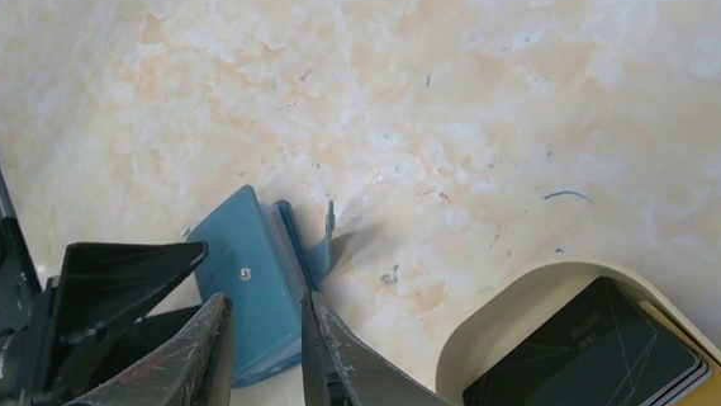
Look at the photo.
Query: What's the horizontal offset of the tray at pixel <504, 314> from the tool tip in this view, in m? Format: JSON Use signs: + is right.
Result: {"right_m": 0.105}
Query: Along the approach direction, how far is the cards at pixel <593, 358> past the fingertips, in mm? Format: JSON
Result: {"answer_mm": 22}
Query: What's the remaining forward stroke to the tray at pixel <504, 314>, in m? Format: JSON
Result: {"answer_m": 0.049}
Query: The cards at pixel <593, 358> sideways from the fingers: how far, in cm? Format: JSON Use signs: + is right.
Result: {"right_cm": 13.1}
